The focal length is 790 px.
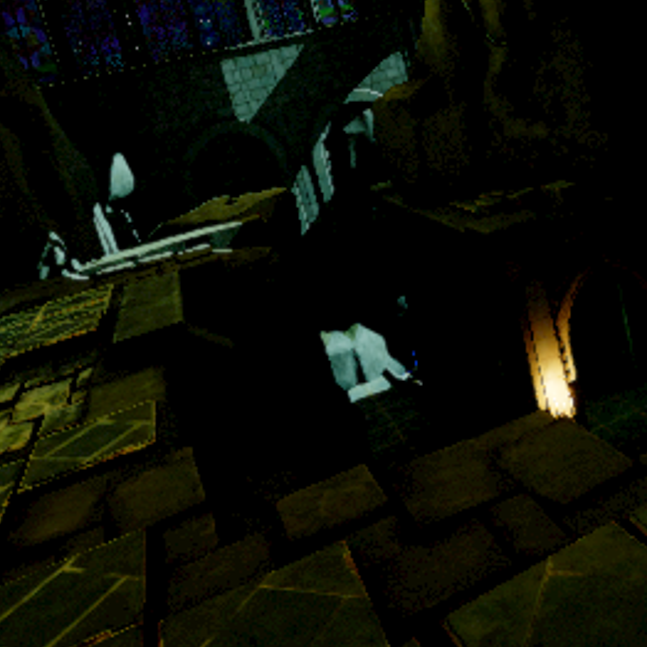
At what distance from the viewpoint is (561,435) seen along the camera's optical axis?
570 cm

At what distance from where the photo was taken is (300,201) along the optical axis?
3115 cm

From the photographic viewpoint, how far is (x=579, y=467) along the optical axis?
209 inches

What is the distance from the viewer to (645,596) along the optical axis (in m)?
3.96

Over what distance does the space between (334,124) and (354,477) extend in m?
26.5

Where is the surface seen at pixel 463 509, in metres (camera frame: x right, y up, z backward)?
(0.93, -1.16, -5.26)

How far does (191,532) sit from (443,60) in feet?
46.3

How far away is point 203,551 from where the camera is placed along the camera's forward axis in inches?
238

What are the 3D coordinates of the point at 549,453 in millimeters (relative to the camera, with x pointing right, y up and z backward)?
(1610, -890, -5564)

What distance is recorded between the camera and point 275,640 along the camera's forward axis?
4.68 meters

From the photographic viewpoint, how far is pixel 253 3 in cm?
2900

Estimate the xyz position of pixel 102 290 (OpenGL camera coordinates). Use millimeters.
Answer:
(-3754, 739, -15244)

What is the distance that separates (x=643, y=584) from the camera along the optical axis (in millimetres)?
4034

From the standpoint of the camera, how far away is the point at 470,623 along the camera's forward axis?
425 cm
